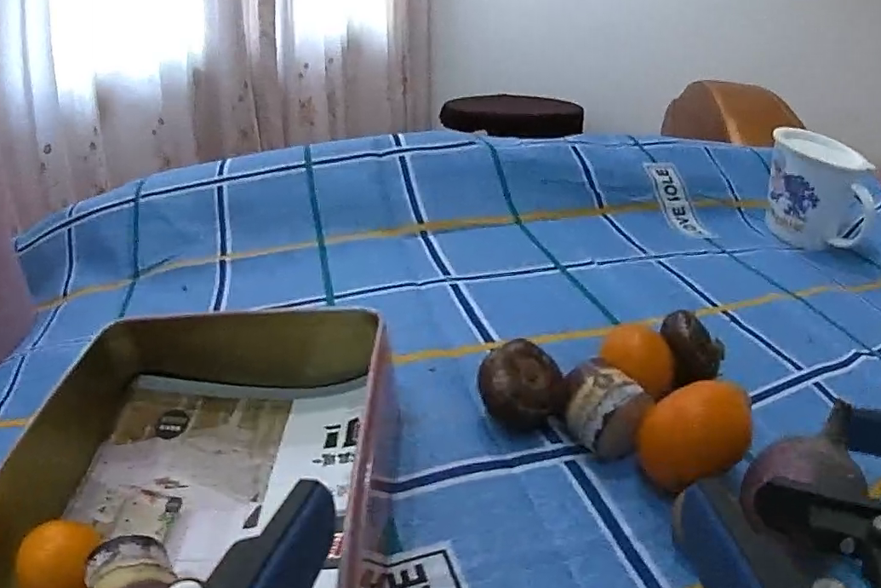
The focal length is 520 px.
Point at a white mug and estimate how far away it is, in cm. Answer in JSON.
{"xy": [815, 171], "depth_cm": 37.6}
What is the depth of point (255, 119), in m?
1.20
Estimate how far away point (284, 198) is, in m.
0.37
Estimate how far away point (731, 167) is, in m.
0.48
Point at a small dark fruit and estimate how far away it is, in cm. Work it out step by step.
Position in the image: (522, 386)
Endpoints: (501, 345), (541, 424)
Size in the image = sqrt((541 - 501)^2 + (424 - 345)^2) = 89 px
True size ≈ 3.9 cm
Distance = focal length * true size / size in the image = 520 * 3.9 / 89 = 22.8 cm
